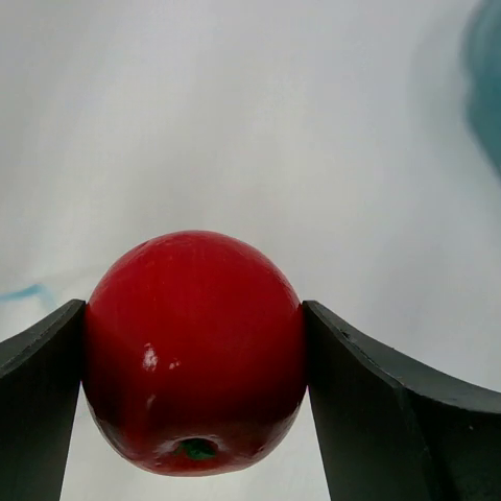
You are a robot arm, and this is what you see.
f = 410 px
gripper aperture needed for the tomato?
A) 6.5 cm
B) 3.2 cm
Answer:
A
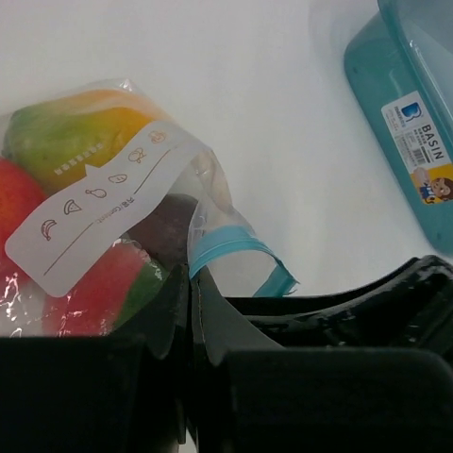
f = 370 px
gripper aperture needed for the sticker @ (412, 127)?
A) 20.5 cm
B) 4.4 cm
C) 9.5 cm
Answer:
B
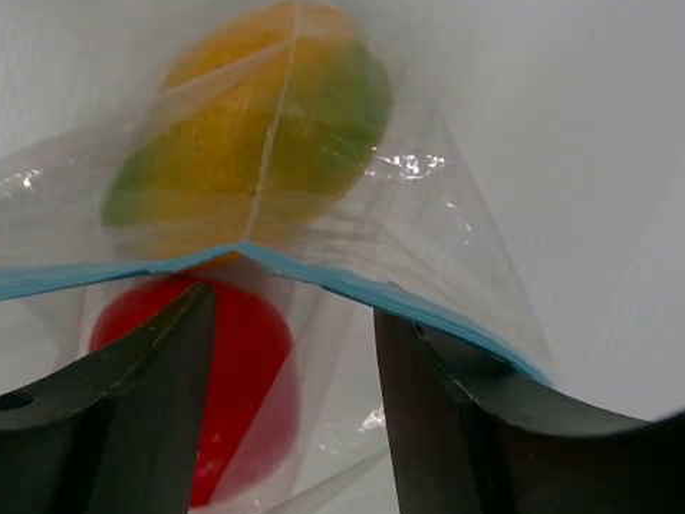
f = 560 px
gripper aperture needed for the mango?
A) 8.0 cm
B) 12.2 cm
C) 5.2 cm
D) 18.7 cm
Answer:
A
